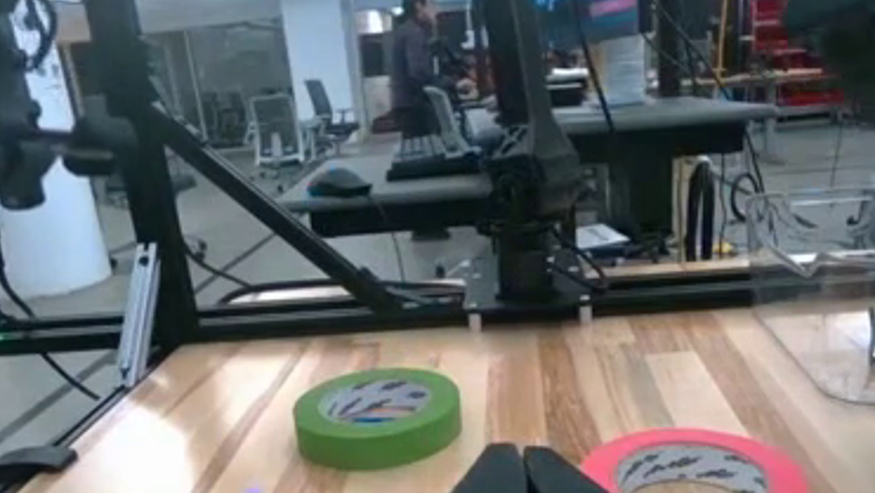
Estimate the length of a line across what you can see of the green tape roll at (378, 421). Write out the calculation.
True size: about 11.1 cm
Edges: (297, 427), (459, 411)
Size in the image = sqrt((459 - 297)^2 + (427 - 411)^2) = 163 px
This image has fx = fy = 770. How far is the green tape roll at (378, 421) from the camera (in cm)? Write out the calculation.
Depth = focal length * true size / size in the image = 770 * 11.1 / 163 = 52.4 cm
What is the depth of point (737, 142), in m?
1.14
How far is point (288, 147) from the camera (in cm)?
474.3
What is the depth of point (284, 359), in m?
0.72
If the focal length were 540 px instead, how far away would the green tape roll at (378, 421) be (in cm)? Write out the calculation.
Depth = focal length * true size / size in the image = 540 * 11.1 / 163 = 36.8 cm
